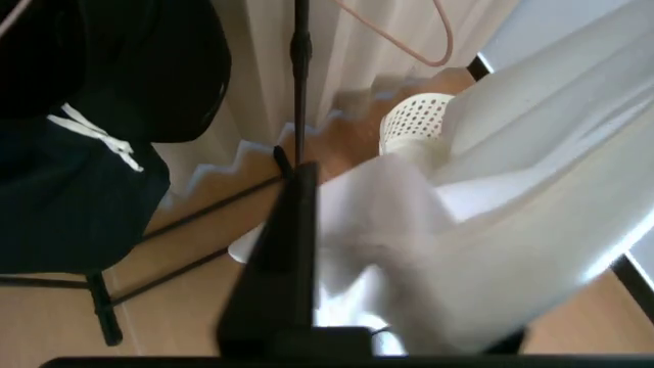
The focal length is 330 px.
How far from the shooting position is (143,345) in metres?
1.128

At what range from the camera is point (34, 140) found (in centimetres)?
35.9

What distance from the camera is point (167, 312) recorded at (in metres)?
1.166

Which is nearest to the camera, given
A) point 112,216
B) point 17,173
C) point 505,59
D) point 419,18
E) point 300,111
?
point 17,173

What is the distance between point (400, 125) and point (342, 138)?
0.850 feet

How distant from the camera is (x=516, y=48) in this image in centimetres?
126.5

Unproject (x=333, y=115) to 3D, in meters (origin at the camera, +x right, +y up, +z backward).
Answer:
(0.037, 0.302, -1.456)

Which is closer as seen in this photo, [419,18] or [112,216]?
[112,216]

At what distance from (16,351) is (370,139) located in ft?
4.837

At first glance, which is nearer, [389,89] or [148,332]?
[148,332]

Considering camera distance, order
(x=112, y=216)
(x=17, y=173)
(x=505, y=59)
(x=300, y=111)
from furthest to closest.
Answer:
(x=505, y=59) > (x=300, y=111) > (x=112, y=216) > (x=17, y=173)

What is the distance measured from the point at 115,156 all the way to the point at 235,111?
0.655 metres

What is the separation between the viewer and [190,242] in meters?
1.250

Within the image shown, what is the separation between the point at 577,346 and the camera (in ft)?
3.978

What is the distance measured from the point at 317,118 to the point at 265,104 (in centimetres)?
32.1

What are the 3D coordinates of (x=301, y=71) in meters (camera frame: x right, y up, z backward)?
(-0.042, 0.203, -0.599)

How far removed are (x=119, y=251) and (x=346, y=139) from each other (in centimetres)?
101.9

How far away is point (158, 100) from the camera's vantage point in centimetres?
53.3

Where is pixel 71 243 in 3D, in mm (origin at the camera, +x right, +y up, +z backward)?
(-372, -87, -484)

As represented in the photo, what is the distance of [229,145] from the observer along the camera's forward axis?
1225mm

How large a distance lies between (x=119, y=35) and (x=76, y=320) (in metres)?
1.153

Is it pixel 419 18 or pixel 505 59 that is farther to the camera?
pixel 505 59

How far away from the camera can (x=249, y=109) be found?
3.596 ft
